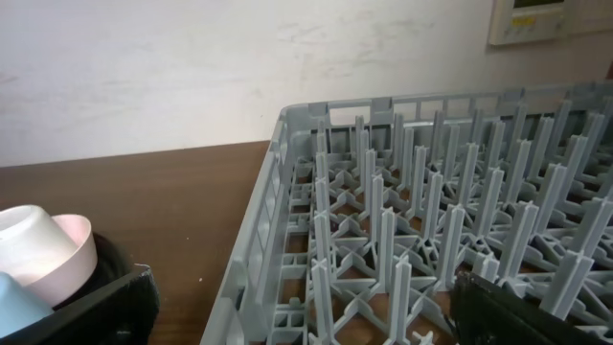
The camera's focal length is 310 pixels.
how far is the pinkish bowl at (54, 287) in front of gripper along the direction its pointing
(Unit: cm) I'd say 14.4 cm.
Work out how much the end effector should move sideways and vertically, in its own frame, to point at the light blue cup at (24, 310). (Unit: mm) The gripper should go 210 mm left and 119 mm down.
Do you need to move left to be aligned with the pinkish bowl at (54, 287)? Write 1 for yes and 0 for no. 1
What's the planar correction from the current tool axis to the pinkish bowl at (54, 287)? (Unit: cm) In the tool frame, pointing the fingers straight at the pinkish bowl at (54, 287) calls for a shift of 23.5 cm left and 14.8 cm down.
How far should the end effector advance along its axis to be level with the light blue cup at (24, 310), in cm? Approx. 9.4 cm.
